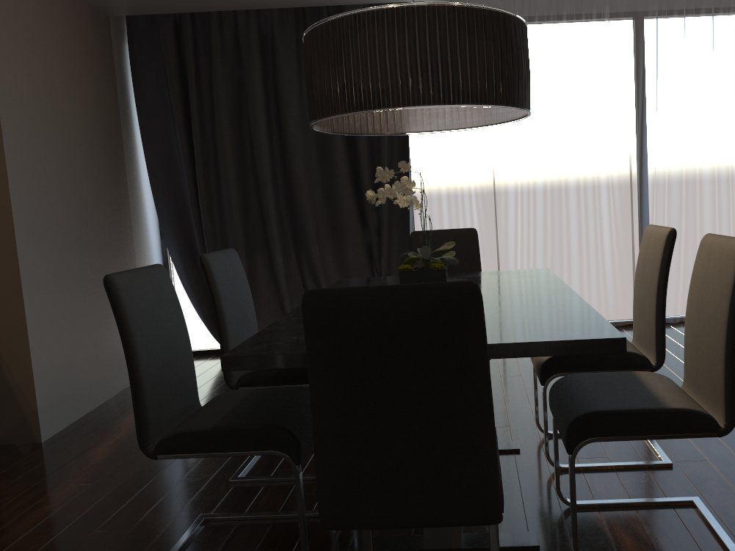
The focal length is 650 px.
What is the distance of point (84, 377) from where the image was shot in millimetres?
4017

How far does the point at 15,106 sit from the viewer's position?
351cm

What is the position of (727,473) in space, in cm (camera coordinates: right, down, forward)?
(140, 78, 239)

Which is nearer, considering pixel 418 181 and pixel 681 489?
pixel 681 489

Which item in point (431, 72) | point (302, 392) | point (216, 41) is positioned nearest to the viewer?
point (431, 72)

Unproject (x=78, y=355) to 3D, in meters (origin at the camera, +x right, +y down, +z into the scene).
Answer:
(-1.66, 0.46, 3.96)

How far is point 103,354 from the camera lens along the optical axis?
425cm

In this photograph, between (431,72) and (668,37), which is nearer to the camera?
(431,72)

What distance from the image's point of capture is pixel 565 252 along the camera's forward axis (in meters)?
5.03

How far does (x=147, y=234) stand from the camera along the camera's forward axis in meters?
5.01

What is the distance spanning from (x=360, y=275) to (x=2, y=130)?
8.12ft

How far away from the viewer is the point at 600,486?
240 cm

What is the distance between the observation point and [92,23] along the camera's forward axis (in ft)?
14.3

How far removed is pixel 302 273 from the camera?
4.98 metres

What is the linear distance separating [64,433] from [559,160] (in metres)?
3.79

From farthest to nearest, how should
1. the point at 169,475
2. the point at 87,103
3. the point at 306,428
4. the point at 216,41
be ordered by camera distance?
the point at 216,41
the point at 87,103
the point at 169,475
the point at 306,428

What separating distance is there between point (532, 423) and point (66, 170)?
299 centimetres

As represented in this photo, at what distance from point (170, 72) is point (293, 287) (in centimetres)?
178

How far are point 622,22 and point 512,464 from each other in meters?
3.74

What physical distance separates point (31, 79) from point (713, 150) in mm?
4646

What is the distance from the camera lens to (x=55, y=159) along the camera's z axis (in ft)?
12.6

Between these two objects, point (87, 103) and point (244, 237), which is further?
point (244, 237)

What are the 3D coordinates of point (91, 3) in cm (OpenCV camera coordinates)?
(-174, -174, 432)
